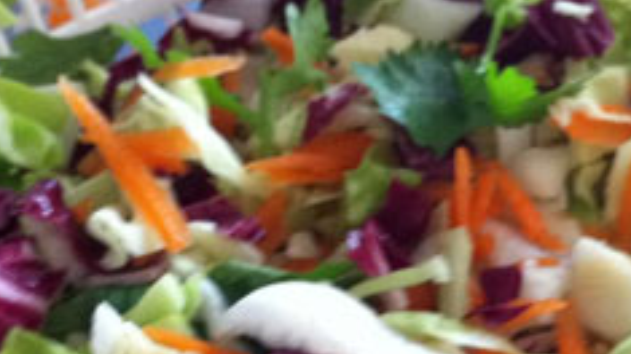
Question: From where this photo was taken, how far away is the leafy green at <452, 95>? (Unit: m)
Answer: 0.419

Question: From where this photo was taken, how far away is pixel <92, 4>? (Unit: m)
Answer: 0.493

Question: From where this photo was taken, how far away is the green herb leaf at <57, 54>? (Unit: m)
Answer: 0.461

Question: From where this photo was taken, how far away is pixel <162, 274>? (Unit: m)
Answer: 0.403

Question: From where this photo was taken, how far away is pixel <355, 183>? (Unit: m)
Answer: 0.413

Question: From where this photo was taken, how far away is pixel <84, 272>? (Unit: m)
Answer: 0.411

